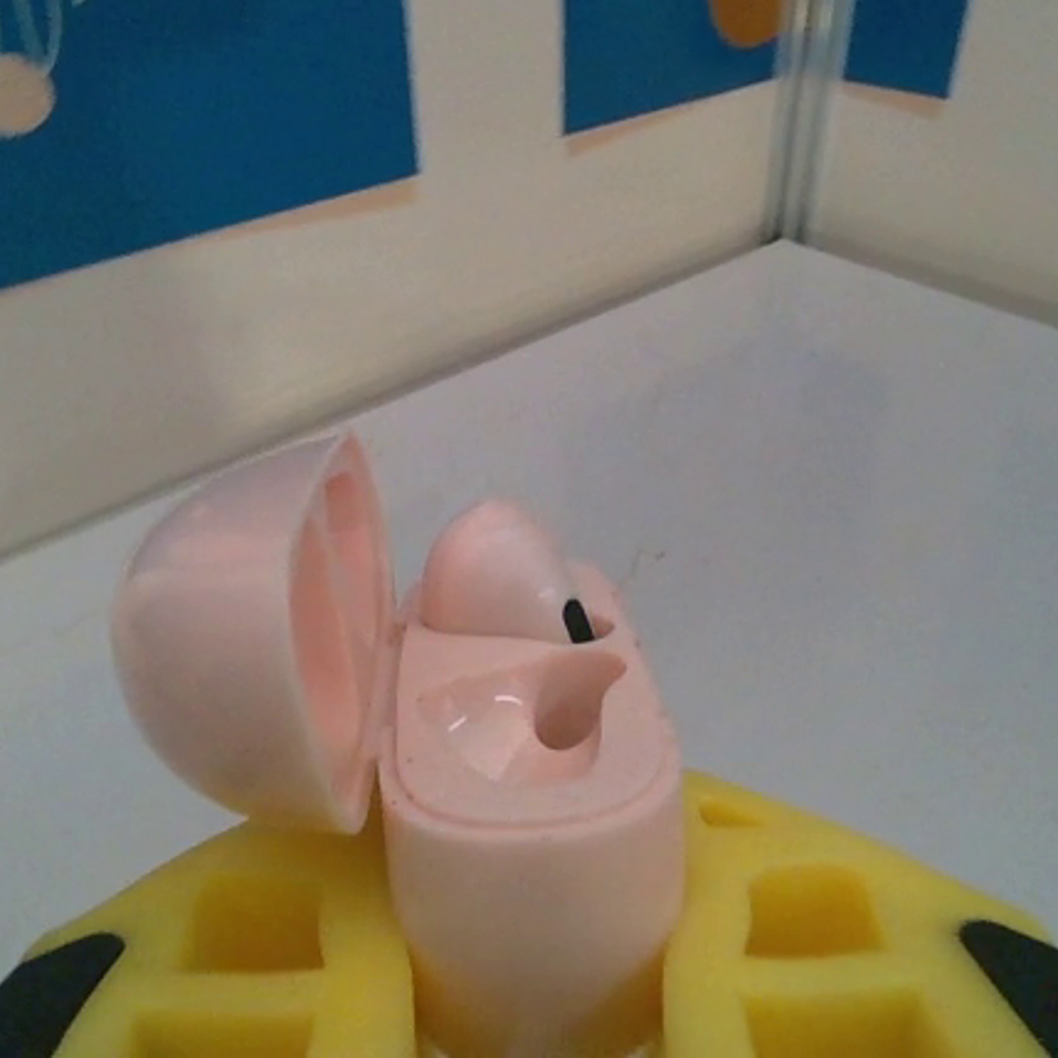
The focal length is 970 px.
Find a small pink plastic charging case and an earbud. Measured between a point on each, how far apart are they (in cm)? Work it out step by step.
Small pink plastic charging case: at (274, 674), depth ≈ 6.1 cm
Earbud: at (494, 578), depth ≈ 8.1 cm
Difference across the image ≈ 1.4 cm
Depth difference = 8.1 - 6.1 = 2.0 cm
Distance = √(difference across the image² + depth difference²) = √(1.4² + 2.0²) = 2.4 cm
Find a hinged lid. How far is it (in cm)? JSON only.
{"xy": [255, 607], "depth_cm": 6.2}
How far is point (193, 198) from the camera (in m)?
0.531
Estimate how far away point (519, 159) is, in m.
0.674
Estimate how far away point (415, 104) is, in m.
0.602
